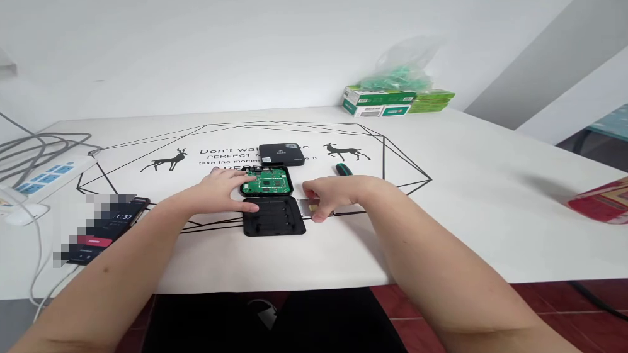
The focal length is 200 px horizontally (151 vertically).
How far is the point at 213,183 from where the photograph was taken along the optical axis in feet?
0.975

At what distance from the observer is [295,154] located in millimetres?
512

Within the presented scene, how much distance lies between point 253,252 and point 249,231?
0.143ft

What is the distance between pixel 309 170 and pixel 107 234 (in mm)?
438

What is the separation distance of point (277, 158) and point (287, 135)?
6.88 inches

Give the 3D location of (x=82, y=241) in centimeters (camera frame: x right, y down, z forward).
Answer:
(-37.5, 14.7, 23.0)

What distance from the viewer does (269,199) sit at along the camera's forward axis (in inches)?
15.38

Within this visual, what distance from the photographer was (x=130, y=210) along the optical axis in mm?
296

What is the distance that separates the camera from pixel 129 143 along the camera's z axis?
474 mm

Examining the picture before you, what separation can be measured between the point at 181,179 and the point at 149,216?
0.663ft

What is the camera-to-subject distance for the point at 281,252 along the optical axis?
12.27 inches

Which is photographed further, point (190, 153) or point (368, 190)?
point (190, 153)

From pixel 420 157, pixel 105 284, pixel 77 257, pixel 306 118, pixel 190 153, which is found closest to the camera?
pixel 105 284

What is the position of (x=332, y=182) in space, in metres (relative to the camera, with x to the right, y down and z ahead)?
(0.026, 0.012, 0.343)

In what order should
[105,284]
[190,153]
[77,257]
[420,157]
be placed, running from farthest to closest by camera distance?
[420,157] > [190,153] > [77,257] > [105,284]

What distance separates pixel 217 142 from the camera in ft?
1.796

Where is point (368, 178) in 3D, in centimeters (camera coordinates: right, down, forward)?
(7.2, 0.4, 32.7)

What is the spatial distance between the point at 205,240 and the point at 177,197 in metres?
0.107

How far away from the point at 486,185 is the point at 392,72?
0.582m

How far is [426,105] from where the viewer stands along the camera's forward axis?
0.878 m

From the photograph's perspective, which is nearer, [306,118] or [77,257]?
[77,257]

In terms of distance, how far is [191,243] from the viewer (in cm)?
27.9

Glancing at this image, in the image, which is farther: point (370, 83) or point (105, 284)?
point (370, 83)
